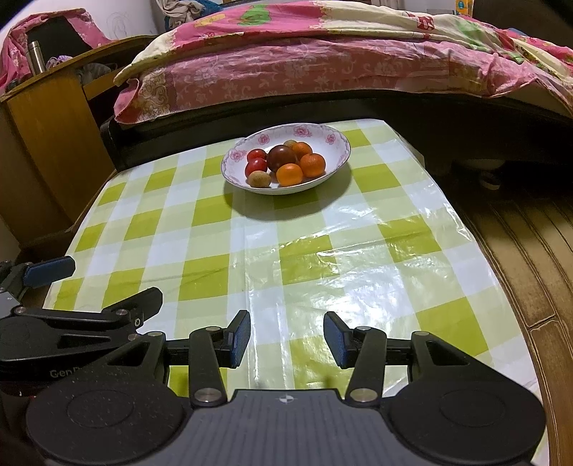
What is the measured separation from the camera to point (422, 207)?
288mm

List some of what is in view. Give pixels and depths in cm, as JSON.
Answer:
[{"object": "brown kiwi", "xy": [260, 178], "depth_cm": 32.8}, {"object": "dark round fruit", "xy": [282, 157], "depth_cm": 34.0}, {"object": "white flowered bowl", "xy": [337, 143], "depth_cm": 36.5}, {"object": "green-checked cloth", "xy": [322, 233], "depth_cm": 29.1}]

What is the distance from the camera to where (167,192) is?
15.53 inches

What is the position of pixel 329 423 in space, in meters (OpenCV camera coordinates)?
(0.009, 0.036, 0.048)

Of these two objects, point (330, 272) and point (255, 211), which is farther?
point (255, 211)

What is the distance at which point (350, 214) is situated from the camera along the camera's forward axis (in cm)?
30.3

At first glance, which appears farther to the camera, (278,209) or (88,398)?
(278,209)

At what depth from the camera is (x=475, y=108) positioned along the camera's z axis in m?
0.410

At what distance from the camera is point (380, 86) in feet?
1.313

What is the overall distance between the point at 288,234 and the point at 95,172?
2.896ft

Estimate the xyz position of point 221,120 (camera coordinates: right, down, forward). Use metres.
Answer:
(-0.122, -0.245, 0.440)

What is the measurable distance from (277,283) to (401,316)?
122 mm

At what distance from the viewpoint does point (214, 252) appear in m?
0.299

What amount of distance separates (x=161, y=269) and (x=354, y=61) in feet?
1.507

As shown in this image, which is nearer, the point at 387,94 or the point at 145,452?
the point at 145,452

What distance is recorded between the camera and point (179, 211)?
0.359 metres

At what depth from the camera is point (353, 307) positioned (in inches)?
9.03

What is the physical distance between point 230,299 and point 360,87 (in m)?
0.424
